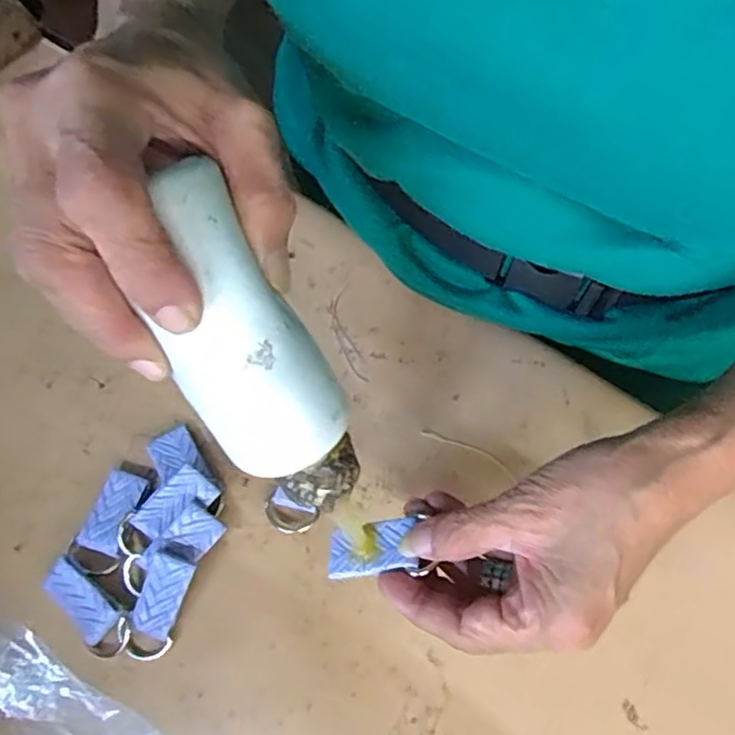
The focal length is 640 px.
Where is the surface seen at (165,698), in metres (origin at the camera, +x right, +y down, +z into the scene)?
(-0.087, 0.146, 0.280)

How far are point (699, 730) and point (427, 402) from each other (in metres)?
0.189

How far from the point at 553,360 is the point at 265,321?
0.167 meters

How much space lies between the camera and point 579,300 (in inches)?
11.06

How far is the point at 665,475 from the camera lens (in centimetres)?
19.8

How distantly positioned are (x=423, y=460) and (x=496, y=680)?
0.342 feet

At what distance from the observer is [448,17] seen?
0.194m

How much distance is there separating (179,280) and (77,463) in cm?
18.3

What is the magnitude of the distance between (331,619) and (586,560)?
0.133m

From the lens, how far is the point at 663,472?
198 mm

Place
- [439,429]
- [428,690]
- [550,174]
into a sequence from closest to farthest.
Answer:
[550,174], [428,690], [439,429]

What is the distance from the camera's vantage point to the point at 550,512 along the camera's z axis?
0.665 ft

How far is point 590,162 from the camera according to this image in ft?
0.675

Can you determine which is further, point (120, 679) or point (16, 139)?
point (120, 679)

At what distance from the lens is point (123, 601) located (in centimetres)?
29.2

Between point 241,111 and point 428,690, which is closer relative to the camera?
point 241,111

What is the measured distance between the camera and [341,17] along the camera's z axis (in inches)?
8.60

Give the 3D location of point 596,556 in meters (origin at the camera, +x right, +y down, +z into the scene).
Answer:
(0.075, 0.062, 0.197)

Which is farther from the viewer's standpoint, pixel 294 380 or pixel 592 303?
pixel 592 303

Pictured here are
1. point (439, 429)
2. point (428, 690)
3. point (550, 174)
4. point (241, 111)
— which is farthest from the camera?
point (439, 429)

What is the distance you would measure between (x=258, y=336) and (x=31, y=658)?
0.124m

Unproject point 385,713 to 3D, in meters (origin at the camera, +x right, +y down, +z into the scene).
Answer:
(0.008, 0.151, 0.267)

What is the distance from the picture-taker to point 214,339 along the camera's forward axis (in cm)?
19.1
